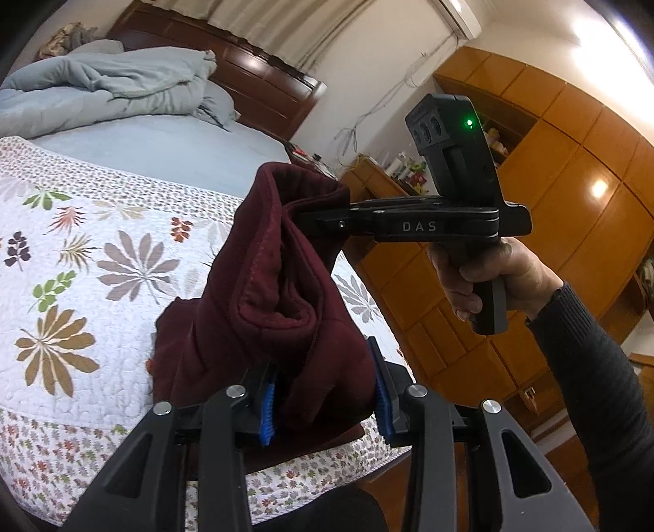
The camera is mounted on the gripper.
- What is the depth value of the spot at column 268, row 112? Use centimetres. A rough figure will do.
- Roughly 161 cm.
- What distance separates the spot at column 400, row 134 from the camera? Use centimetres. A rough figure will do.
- 231 cm from the camera.
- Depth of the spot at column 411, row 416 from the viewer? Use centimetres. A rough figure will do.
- 7 cm or so.
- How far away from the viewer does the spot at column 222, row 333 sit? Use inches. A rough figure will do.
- The camera is 5 in from the spot at column 222, row 333.
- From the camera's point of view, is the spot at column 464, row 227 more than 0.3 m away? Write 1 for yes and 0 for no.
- 0
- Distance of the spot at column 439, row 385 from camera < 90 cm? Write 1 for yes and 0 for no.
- 0
